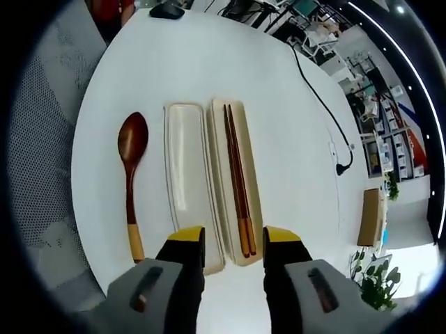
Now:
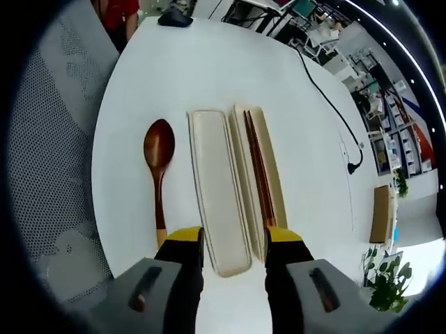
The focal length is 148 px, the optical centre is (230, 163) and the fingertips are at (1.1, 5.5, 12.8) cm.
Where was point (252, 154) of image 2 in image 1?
[229, 151]
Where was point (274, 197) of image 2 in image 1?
[251, 197]
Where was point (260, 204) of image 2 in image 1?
[235, 204]
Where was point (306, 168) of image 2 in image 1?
[289, 167]
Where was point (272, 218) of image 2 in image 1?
[247, 218]
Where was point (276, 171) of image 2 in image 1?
[253, 170]
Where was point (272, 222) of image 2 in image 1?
[247, 222]
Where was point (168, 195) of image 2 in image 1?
[139, 189]
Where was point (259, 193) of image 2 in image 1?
[234, 192]
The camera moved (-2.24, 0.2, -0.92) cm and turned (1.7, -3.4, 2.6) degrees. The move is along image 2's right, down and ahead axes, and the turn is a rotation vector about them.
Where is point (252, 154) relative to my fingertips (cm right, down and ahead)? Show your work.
In image 1: (229, 151)
Lens distortion: small
Corrected for the turn = (229, 151) rotated by (-1.7, 3.4, -2.6) degrees = (237, 155)
Shift in x = 237 − 252 = -15 px
Pixels from centre = 237 − 230 = 7 px
Depth = (focal length × move right − pixels from centre × move ahead) ÷ shift = (148 × (-2.24) − 7 × (-0.92)) ÷ (-15) = (-331.52 − (-6.44)) ÷ (-15) = -325.08 ÷ (-15) = 21.7 cm
Right of the camera = (x − centre x) × depth ÷ focal length = (252 − 230) × 21.7 ÷ 148 = 3.2 cm
Down from the camera = (y − centre y) × depth ÷ focal length = (154 − 163) × 21.7 ÷ 148 = -1.3 cm
Offset = (right, down, depth) − fingertips = (3.2, -1.3, 21.7) − (1.1, 5.5, 12.8) = (2.1, -6.8, 8.9) cm
Would closing now pinch that exact spot? no
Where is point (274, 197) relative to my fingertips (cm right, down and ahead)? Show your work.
In image 1: (251, 197)
Lens distortion: too large to triangulate
Estimated depth ≈ 19.9 cm
Right of the camera ≈ 6.3 cm
Down from the camera ≈ 4.9 cm
Offset = (right, down, depth) − fingertips = (6.3, 4.9, 19.9) − (1.1, 5.5, 12.8) = (5.2, -0.6, 7.1) cm
Would closing now pinch that exact spot? no
